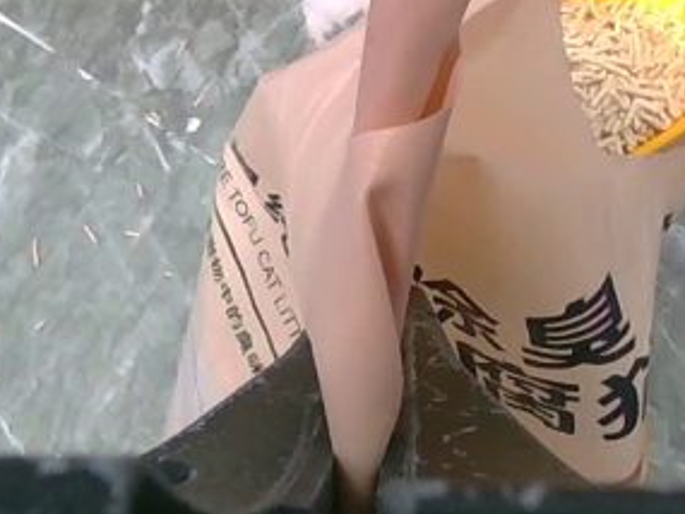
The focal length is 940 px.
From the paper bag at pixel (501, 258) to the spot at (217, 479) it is 80 millimeters.
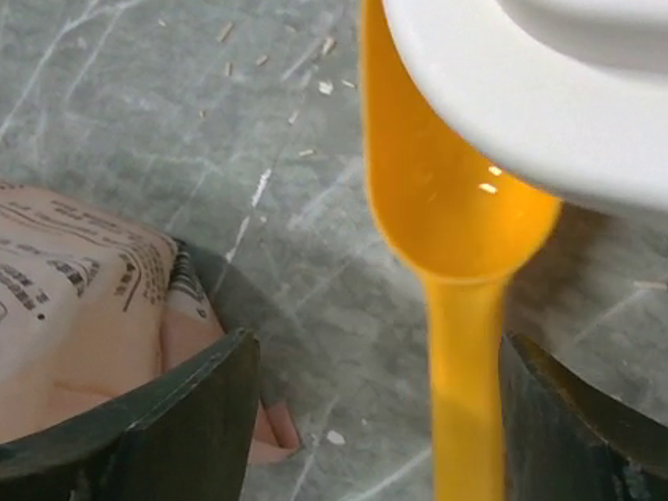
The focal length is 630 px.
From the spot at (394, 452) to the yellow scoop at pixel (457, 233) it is 104 millimeters.
